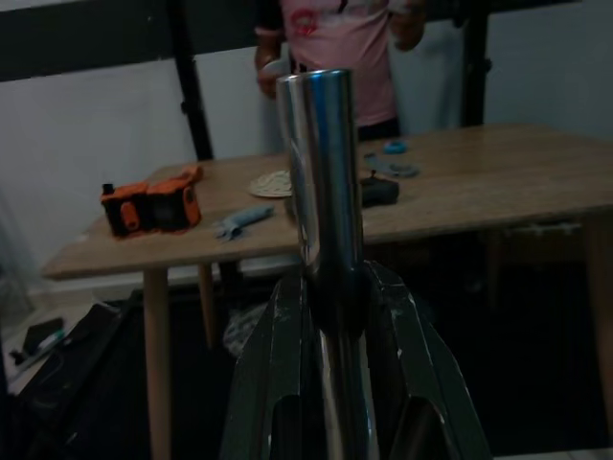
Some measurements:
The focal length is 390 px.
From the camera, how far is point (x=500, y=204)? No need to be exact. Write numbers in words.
Sixty-one centimetres.
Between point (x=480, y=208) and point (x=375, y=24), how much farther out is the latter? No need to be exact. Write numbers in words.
Thirty-five centimetres.
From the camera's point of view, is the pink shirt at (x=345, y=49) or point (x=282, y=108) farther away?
The pink shirt at (x=345, y=49).
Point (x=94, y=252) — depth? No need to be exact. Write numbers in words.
Sixty-five centimetres.
